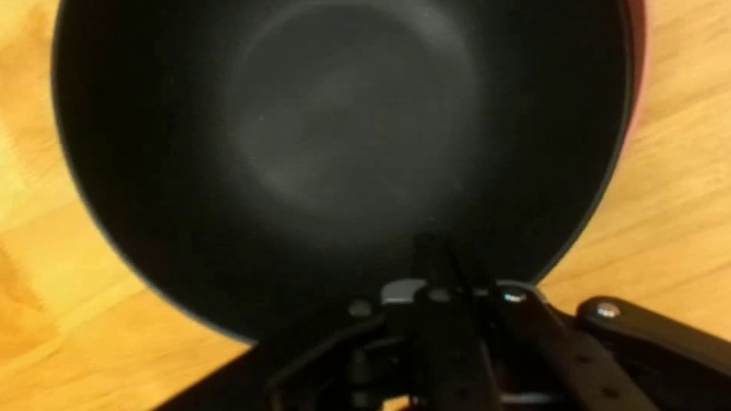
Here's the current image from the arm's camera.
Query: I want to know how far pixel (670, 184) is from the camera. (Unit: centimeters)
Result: 23.3 cm
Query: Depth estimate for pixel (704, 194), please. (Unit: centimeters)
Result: 23.1 cm
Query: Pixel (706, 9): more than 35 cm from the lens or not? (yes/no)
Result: No
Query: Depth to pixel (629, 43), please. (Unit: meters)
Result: 0.173 m
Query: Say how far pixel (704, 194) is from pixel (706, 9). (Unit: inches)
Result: 2.8 in
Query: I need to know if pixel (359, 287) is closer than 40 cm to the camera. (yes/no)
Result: Yes
